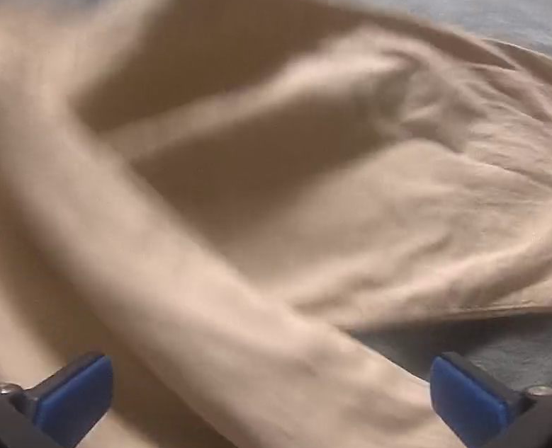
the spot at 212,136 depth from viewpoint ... 23.9 cm
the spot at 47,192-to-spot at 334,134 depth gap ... 5.7 cm
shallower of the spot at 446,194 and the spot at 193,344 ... the spot at 193,344
